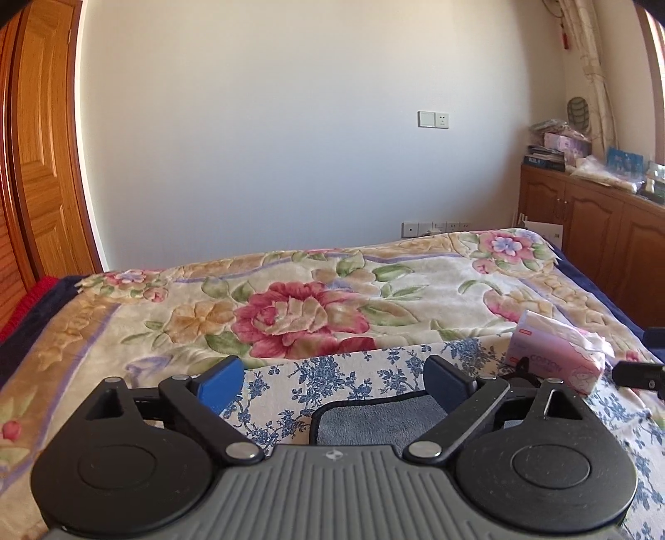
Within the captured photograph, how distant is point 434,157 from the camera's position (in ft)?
4.60

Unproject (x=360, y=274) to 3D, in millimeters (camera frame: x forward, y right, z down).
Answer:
(708, 56, -30)

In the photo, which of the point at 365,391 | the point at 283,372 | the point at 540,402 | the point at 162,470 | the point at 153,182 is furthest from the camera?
the point at 153,182

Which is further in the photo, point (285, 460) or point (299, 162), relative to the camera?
point (299, 162)

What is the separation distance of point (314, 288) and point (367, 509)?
2.049 feet

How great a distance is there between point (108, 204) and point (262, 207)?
88.8 centimetres

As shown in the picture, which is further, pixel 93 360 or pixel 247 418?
pixel 93 360

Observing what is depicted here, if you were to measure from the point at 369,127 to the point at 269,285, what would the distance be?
3.371 feet

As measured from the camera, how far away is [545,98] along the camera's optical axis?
1.25 meters

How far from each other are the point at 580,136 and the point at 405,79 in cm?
95.0

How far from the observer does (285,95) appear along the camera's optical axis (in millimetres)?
1207

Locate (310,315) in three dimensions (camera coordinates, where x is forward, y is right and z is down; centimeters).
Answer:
(58.1, -4.7, 5.3)

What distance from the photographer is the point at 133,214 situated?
1356 mm

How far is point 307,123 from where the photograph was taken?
1.28 meters

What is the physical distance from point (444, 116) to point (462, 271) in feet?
3.45

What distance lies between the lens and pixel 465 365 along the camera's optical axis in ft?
1.32

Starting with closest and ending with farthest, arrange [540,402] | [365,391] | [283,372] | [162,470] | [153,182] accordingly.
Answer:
1. [162,470]
2. [540,402]
3. [365,391]
4. [283,372]
5. [153,182]

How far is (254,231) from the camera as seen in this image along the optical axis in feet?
4.88

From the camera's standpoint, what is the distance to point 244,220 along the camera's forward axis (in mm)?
1457

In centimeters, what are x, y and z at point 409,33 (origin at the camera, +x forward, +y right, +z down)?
(109.5, 35.8, -124.1)

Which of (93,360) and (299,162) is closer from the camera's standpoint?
(93,360)

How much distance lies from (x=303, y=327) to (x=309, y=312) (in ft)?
0.15

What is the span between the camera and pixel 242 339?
0.52m
